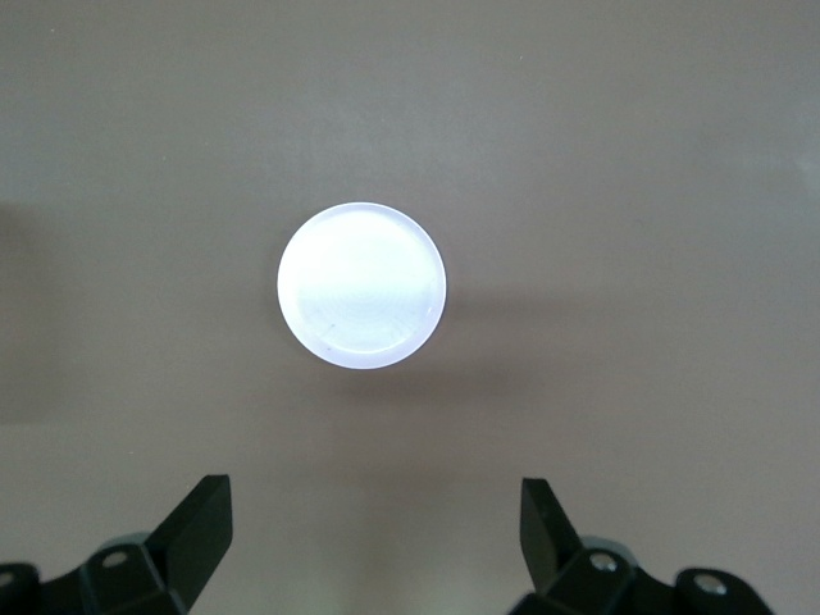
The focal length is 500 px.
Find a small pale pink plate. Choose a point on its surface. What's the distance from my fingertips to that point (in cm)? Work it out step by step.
Where the fingertips would meet: at (380, 490), depth: about 16.4 cm
Small pale pink plate: at (361, 285), depth: about 55.9 cm
Forward = object depth - fingertip depth = 55.9 - 16.4 = 39.5 cm
Right of the fingertips: about -4.7 cm
Down from the fingertips: about -8.7 cm
Straight-line distance = sqrt(forward^2 + right^2 + down^2) = sqrt(39.5^2 + (-4.7)^2 + (-8.7)^2) = 40.7 cm
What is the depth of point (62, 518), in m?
0.610
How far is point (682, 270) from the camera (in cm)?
56.6
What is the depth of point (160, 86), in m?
0.524
